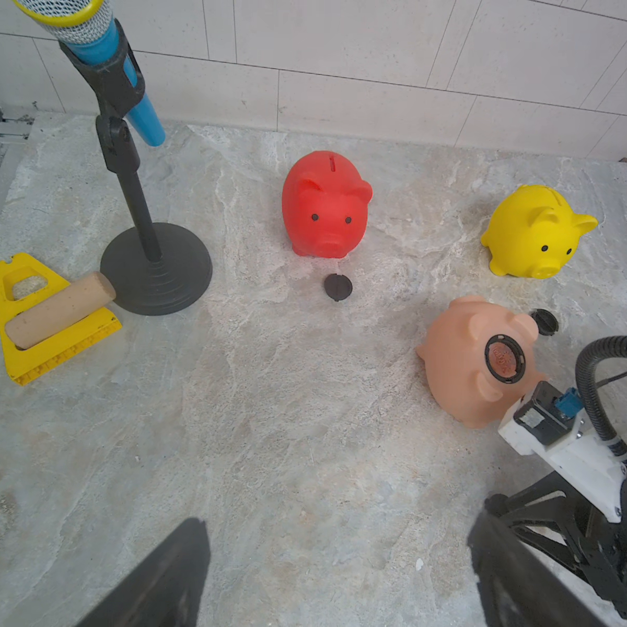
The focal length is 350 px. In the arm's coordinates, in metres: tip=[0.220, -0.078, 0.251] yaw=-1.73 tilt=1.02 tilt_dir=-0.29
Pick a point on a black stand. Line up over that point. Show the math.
Black stand: pixel (157, 259)
Where the gripper would land: (285, 544)
Error right in the picture ≈ -0.157 m
Error up in the picture ≈ 0.244 m
Picture right, in the arm's axes = (cos(yaw), sin(yaw)) = (cos(-1.73), sin(-1.73)) = (-0.159, -0.987)
Picture up, in the arm's axes = (-sin(yaw), cos(yaw)) = (0.987, -0.159)
Move = error right × picture right + error up × picture up = -0.157 × (-0.159, -0.987) + 0.244 × (0.987, -0.159) = (0.266, 0.116) m
Goal = tip + move = (0.220, -0.078) + (0.266, 0.116) = (0.486, 0.038) m
Distance to move = √(0.266² + 0.116²) = 0.290 m
Already lined up (within 0.02 m)? 0.290 ≥ 0.02, so no
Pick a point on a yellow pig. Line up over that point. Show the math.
Yellow pig: pixel (533, 233)
Where the gripper would land: (285, 544)
Error right in the picture ≈ 0.273 m
Error up in the picture ≈ 0.309 m
Picture right, in the arm's axes = (cos(yaw), sin(yaw)) = (cos(-1.73), sin(-1.73)) = (-0.159, -0.987)
Picture up, in the arm's axes = (-sin(yaw), cos(yaw)) = (0.987, -0.159)
Move = error right × picture right + error up × picture up = 0.273 × (-0.159, -0.987) + 0.309 × (0.987, -0.159) = (0.262, -0.319) m
Goal = tip + move = (0.220, -0.078) + (0.262, -0.319) = (0.482, -0.397) m
Distance to move = √(0.262² + (-0.319)²) = 0.413 m
Already lined up (within 0.02 m)? 0.413 ≥ 0.02, so no
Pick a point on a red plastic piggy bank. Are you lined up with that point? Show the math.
Red plastic piggy bank: pixel (327, 194)
Where the gripper would land: (285, 544)
Error right in the picture ≈ 0.015 m
Error up in the picture ≈ 0.300 m
Picture right, in the arm's axes = (cos(yaw), sin(yaw)) = (cos(-1.73), sin(-1.73)) = (-0.159, -0.987)
Picture up, in the arm's axes = (-sin(yaw), cos(yaw)) = (0.987, -0.159)
Move = error right × picture right + error up × picture up = 0.015 × (-0.159, -0.987) + 0.300 × (0.987, -0.159) = (0.294, -0.063) m
Goal = tip + move = (0.220, -0.078) + (0.294, -0.063) = (0.514, -0.141) m
Distance to move = √(0.294² + (-0.063)²) = 0.301 m
Lined up (within 0.02 m)? 0.301 ≥ 0.02, so no
